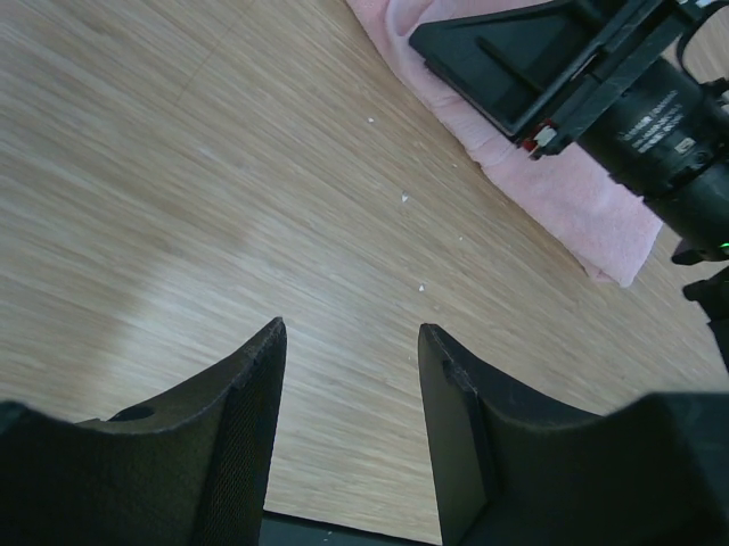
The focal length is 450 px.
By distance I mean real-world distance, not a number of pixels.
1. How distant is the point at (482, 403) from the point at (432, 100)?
0.293 metres
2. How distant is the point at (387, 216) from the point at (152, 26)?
0.192 metres
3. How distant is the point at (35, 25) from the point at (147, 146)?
0.075 metres
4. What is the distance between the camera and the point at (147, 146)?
0.262 metres
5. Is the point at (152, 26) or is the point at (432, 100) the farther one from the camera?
The point at (432, 100)
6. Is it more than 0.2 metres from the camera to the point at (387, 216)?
Yep
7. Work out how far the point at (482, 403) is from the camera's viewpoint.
0.081 metres
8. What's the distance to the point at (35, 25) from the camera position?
0.229 metres
